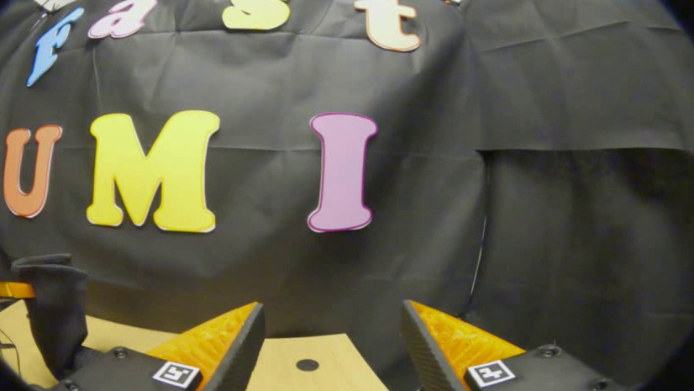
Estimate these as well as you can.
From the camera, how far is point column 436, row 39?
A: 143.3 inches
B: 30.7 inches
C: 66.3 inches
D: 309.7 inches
B
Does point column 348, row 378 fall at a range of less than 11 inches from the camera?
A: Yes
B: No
B
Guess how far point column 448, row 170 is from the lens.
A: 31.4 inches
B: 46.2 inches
A
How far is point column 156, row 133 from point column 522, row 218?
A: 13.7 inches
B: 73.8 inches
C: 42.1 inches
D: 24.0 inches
C
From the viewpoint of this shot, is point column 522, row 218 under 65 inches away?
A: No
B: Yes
B
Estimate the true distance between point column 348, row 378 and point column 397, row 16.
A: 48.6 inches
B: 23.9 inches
A
